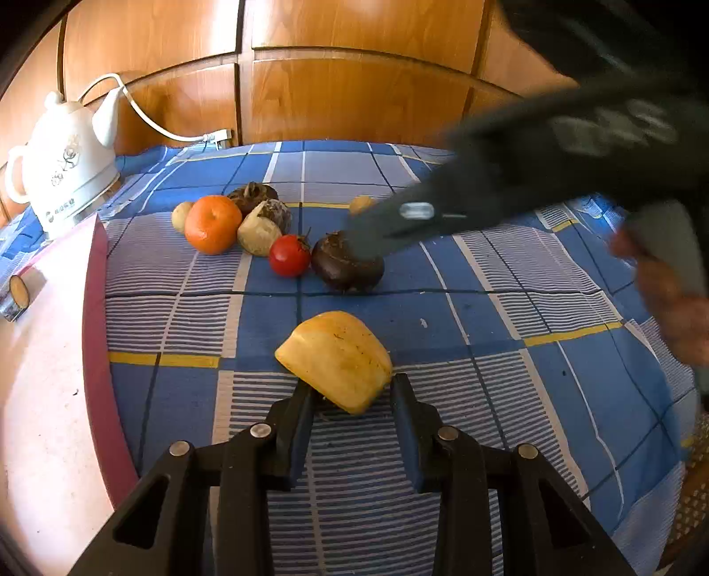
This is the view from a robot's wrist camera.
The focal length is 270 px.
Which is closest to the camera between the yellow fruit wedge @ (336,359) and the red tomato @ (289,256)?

the yellow fruit wedge

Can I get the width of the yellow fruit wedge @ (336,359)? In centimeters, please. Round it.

4 centimeters

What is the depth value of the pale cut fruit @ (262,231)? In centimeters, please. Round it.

16 centimeters

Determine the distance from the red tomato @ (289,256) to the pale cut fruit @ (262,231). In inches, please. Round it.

1 inch

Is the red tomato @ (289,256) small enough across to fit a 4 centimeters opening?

yes

